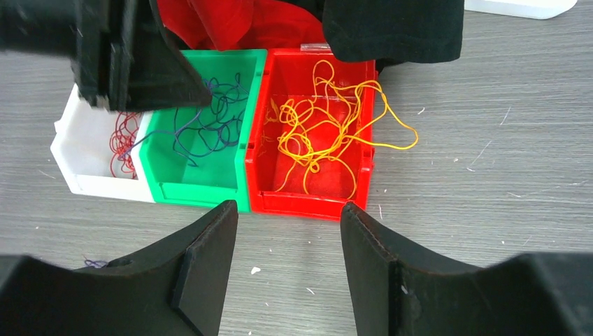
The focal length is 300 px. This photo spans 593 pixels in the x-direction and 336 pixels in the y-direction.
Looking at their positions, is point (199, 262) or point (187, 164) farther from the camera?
point (187, 164)

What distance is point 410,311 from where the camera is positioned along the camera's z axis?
0.063 m

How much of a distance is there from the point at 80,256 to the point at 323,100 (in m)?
0.368

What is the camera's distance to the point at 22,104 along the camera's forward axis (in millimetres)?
498

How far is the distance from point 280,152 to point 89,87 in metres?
0.219

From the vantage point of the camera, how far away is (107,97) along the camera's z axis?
203 millimetres

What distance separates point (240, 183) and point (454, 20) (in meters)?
0.231

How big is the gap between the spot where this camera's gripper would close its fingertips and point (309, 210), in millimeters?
164

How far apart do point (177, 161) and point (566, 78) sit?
474mm

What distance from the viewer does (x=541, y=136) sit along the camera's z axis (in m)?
0.332

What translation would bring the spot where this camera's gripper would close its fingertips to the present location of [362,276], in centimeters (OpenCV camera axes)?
(2.7, 1.8, -4.6)

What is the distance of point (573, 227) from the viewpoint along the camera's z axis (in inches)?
11.67

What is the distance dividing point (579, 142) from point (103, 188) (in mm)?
544

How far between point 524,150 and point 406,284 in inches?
13.99

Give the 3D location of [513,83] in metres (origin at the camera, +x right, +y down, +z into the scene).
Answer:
(0.265, -0.106, 0.359)

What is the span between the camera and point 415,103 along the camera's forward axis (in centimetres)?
37.3

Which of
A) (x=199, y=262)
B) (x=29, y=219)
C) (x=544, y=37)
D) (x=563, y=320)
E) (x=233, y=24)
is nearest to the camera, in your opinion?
(x=563, y=320)

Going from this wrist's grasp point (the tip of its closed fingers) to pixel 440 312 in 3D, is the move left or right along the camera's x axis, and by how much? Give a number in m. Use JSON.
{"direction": "right", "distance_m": 0.030}

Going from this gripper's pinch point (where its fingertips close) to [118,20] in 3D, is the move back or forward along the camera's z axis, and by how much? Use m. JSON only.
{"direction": "forward", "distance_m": 0.038}

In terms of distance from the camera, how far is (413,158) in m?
0.350

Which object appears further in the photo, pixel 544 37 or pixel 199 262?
pixel 544 37

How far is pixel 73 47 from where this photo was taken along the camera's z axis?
18.5cm

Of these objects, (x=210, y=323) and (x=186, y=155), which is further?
(x=186, y=155)

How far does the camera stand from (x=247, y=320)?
0.320 m

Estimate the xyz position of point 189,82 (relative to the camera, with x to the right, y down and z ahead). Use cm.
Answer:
(-8.4, -7.3, 24.5)

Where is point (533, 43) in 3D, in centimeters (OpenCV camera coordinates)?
(30.0, -16.0, 37.3)

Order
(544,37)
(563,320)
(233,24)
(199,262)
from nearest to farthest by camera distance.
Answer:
(563,320)
(199,262)
(233,24)
(544,37)
